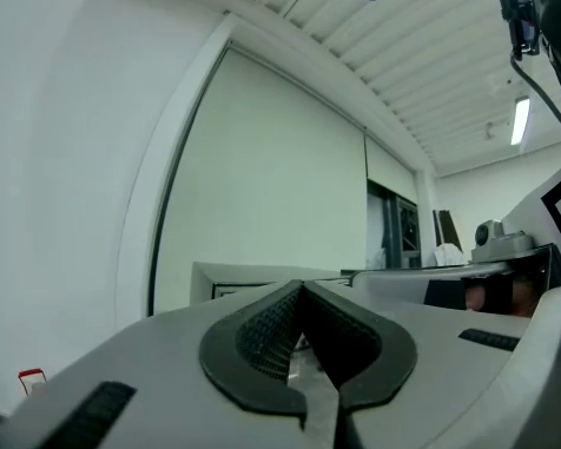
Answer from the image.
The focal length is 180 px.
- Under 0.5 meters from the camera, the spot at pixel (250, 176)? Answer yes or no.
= no
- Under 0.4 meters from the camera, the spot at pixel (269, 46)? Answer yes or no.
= no
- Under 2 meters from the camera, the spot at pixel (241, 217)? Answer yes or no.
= yes
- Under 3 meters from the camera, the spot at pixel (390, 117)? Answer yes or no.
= yes
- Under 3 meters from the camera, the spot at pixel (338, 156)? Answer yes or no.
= yes
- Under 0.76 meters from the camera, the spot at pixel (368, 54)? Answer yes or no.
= no
